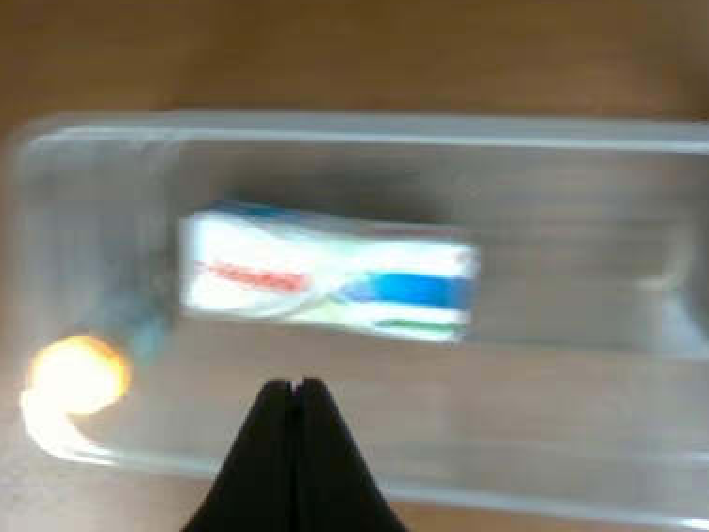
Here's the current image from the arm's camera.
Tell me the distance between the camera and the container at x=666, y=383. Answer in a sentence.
The distance between the lens and the container is 0.292 metres.
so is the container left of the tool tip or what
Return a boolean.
False
